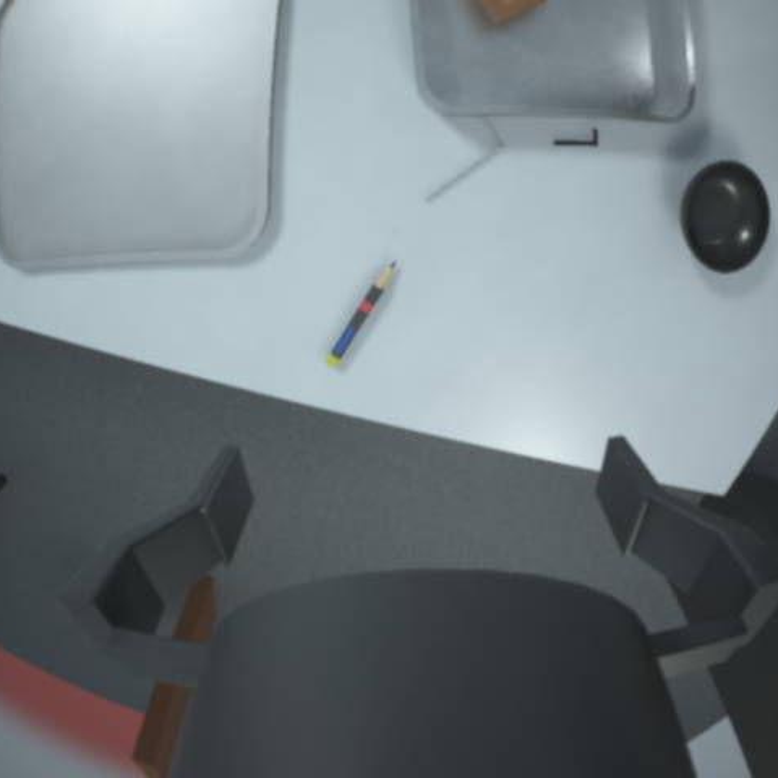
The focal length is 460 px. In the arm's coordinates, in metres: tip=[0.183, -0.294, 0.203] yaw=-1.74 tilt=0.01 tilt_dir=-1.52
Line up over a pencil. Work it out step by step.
Pencil: at (359, 318)
Where the gripper would land: (414, 266)
Offset right in the picture ≈ -0.045 m
Offset up in the picture ≈ -0.039 m
Picture right, in the arm's axes = (cos(yaw), sin(yaw)) = (cos(-1.74), sin(-1.74)) = (-0.168, -0.986)
Picture up, in the arm's axes = (-sin(yaw), cos(yaw)) = (0.986, -0.168)
Move = offset right * picture right + offset up * picture up = -0.045 * (-0.168, -0.986) + (-0.039) * (0.986, -0.168) = (-0.031, 0.051) m
Goal = tip + move = (0.183, -0.294) + (-0.031, 0.051) = (0.152, -0.243) m
Distance to move = sqrt((-0.031)^2 + 0.051^2) = 0.060 m
Lined up before the move (within 0.02 m)? 0.060 >= 0.02, so no
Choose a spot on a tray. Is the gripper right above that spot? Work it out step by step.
Tray: at (128, 128)
Where the gripper would land: (414, 266)
Offset right in the picture ≈ -0.231 m
Offset up in the picture ≈ 0.143 m
Picture right, in the arm's axes = (cos(yaw), sin(yaw)) = (cos(-1.74), sin(-1.74)) = (-0.168, -0.986)
Picture up, in the arm's axes = (-sin(yaw), cos(yaw)) = (0.986, -0.168)
Move = offset right * picture right + offset up * picture up = -0.231 * (-0.168, -0.986) + 0.143 * (0.986, -0.168) = (0.180, 0.204) m
Goal = tip + move = (0.183, -0.294) + (0.180, 0.204) = (0.363, -0.090) m
Distance to move = sqrt(0.180^2 + 0.204^2) = 0.272 m
Lined up (within 0.02 m)? 0.272 >= 0.02, so no
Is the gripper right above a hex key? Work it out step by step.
Hex key: at (474, 164)
Where the gripper would land: (414, 266)
Offset right in the picture ≈ 0.048 m
Offset up in the picture ≈ 0.081 m
Picture right, in the arm's axes = (cos(yaw), sin(yaw)) = (cos(-1.74), sin(-1.74)) = (-0.168, -0.986)
Picture up, in the arm's axes = (-sin(yaw), cos(yaw)) = (0.986, -0.168)
Move = offset right * picture right + offset up * picture up = 0.048 * (-0.168, -0.986) + 0.081 * (0.986, -0.168) = (0.072, -0.061) m
Goal = tip + move = (0.183, -0.294) + (0.072, -0.061) = (0.255, -0.355) m
Distance to move = sqrt(0.072^2 + (-0.061)^2) = 0.094 m
Lined up (within 0.02 m)? 0.094 >= 0.02, so no
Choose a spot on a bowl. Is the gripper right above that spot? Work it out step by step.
Bowl: at (725, 216)
Where the gripper would land: (414, 266)
Offset right in the picture ≈ 0.280 m
Offset up in the picture ≈ 0.056 m
Picture right, in the arm's axes = (cos(yaw), sin(yaw)) = (cos(-1.74), sin(-1.74)) = (-0.168, -0.986)
Picture up, in the arm's axes = (-sin(yaw), cos(yaw)) = (0.986, -0.168)
Move = offset right * picture right + offset up * picture up = 0.280 * (-0.168, -0.986) + 0.056 * (0.986, -0.168) = (0.008, -0.285) m
Goal = tip + move = (0.183, -0.294) + (0.008, -0.285) = (0.191, -0.579) m
Distance to move = sqrt(0.008^2 + (-0.285)^2) = 0.285 m
Lined up (within 0.02 m)? 0.285 >= 0.02, so no
